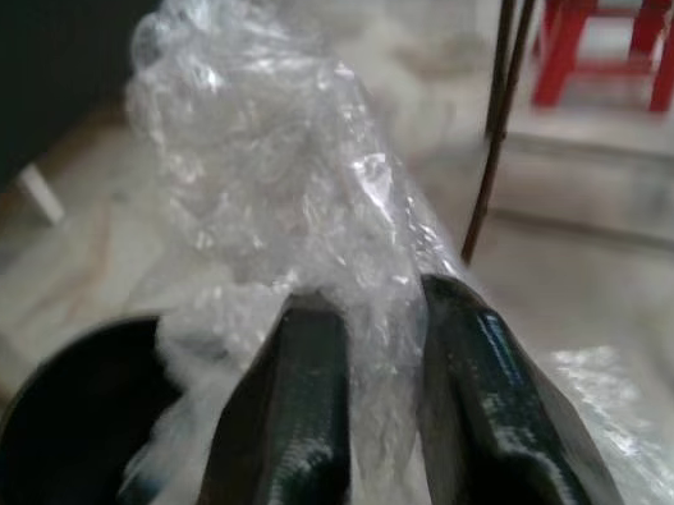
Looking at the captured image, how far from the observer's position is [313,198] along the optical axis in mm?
106

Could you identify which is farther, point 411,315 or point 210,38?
point 210,38

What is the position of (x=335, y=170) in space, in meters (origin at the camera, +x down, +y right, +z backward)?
(-0.017, 0.000, -0.106)

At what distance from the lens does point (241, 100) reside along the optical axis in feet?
0.394

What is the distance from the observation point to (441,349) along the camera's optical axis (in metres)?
0.072

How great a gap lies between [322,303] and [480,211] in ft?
2.879

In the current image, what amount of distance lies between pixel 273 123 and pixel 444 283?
0.185ft

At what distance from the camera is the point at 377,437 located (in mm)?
93

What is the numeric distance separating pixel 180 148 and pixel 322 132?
0.115 feet

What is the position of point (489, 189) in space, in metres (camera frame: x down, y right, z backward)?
(-0.107, 0.257, -0.884)

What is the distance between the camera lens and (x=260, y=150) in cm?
11.7

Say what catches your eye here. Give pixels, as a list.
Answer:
- crumpled clear plastic wrap (271, 178)

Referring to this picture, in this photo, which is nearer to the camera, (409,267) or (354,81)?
(409,267)

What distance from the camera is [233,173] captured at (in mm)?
119

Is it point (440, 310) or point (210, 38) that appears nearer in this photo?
point (440, 310)

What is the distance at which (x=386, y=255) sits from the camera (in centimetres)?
9.2

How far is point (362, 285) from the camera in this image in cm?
8.9
